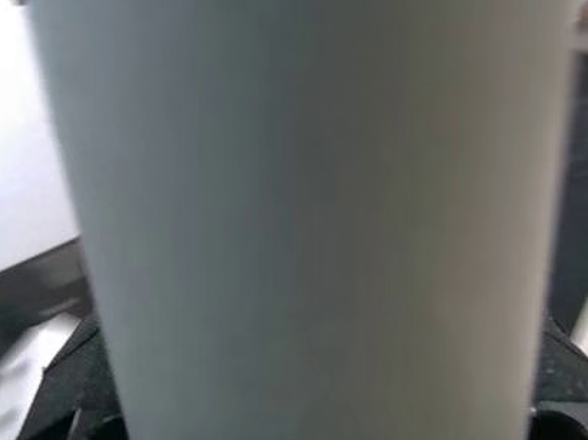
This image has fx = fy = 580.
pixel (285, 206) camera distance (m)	0.048
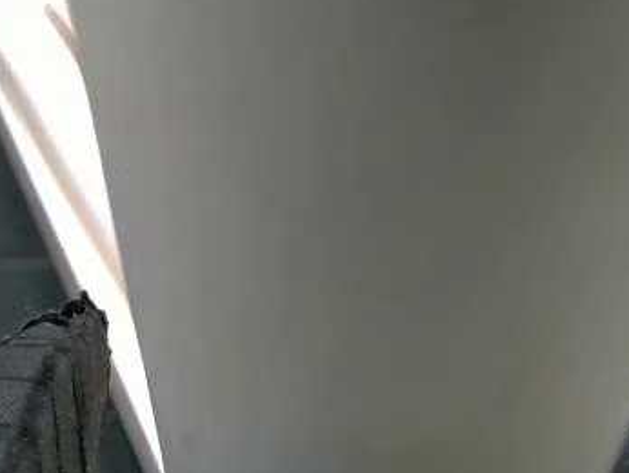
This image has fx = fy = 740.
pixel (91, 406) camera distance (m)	0.086
